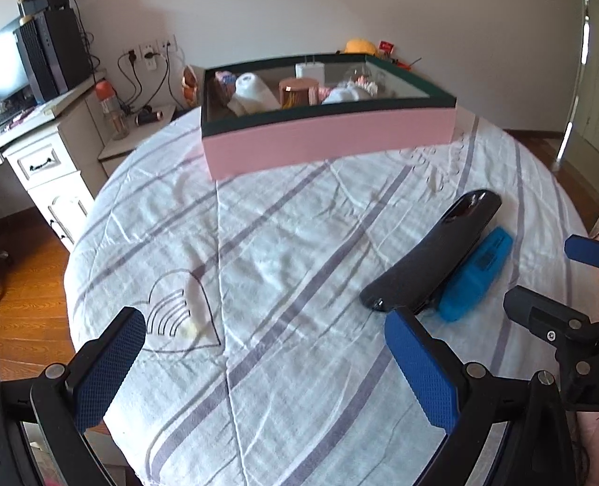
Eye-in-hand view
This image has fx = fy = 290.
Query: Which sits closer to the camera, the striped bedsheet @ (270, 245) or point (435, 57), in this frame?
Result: the striped bedsheet @ (270, 245)
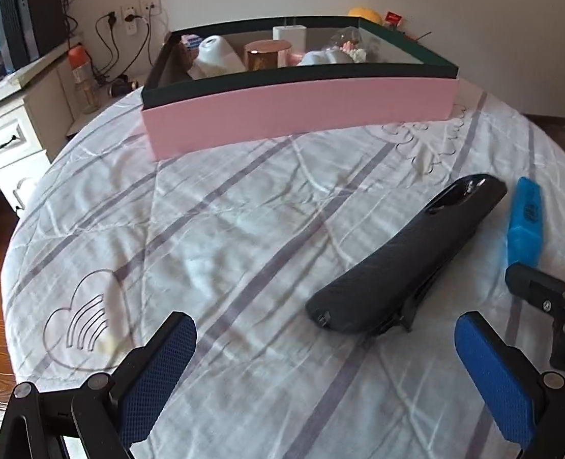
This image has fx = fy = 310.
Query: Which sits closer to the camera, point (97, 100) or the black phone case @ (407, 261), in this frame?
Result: the black phone case @ (407, 261)
